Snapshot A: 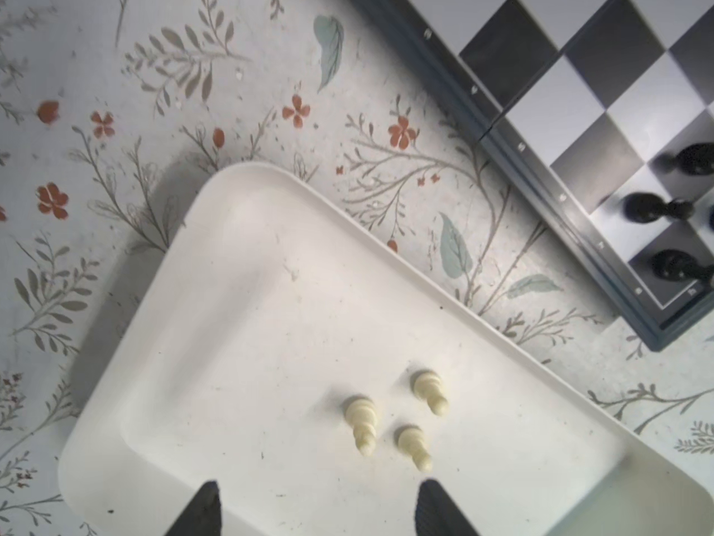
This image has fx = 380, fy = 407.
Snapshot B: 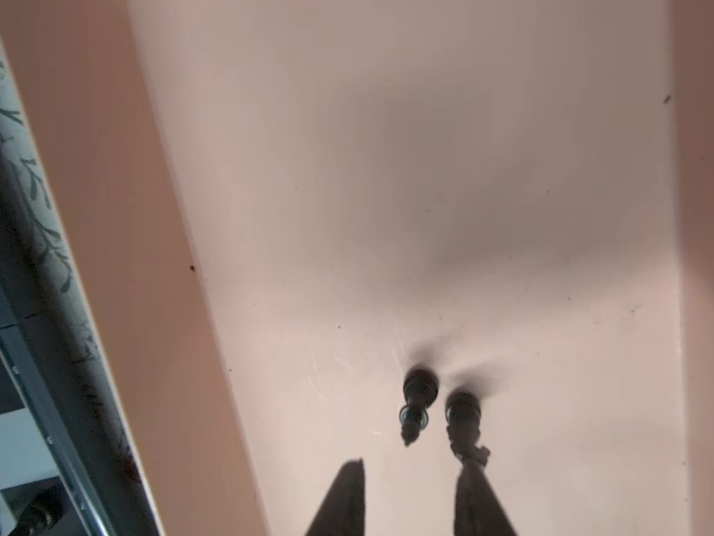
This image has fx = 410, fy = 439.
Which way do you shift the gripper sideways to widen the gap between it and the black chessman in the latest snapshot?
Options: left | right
right
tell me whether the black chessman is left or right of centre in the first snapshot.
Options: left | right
right
